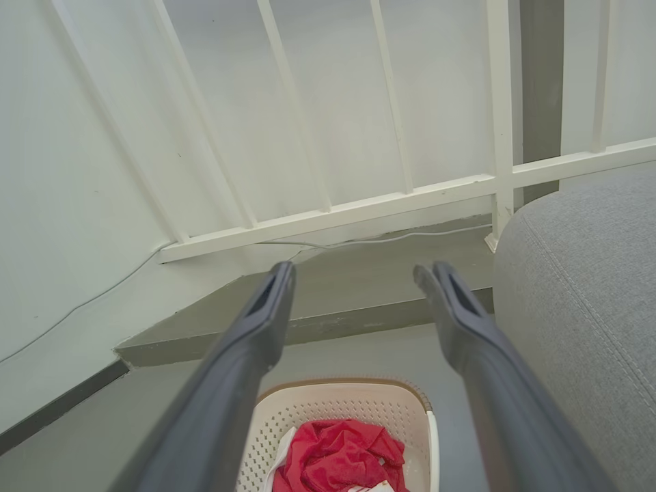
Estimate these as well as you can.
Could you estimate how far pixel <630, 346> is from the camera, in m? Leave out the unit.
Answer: 0.225
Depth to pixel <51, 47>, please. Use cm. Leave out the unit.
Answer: 68.6
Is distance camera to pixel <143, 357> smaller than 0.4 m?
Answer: No
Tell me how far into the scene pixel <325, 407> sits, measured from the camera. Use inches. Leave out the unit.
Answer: 20.9
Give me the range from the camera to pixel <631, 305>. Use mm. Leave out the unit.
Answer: 244
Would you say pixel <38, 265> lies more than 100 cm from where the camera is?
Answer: No
